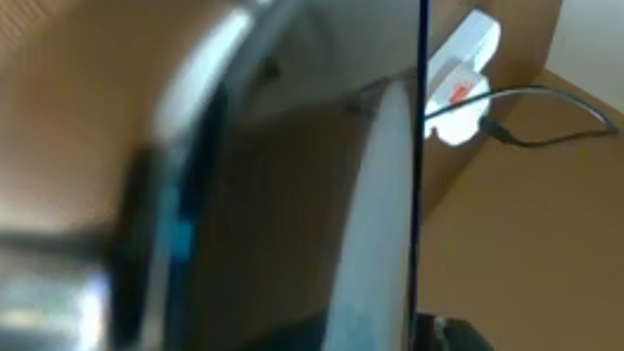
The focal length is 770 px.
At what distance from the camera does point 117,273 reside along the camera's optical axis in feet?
0.162

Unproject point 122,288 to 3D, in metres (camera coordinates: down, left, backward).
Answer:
(0.007, 0.012, -0.050)

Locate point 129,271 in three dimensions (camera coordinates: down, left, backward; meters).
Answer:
(0.006, 0.011, -0.050)

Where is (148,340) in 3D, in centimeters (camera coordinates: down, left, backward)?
(1.0, 1.0, -5.1)

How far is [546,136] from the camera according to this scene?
1.009 m

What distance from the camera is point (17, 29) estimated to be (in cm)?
26.4

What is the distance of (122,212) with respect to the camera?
0.164 ft

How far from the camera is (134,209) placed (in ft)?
0.165

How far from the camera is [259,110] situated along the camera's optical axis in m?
0.062

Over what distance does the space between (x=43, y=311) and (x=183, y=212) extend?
1.0cm

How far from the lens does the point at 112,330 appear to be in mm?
50

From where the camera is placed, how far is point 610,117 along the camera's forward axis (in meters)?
1.010

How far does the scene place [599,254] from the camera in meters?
0.938
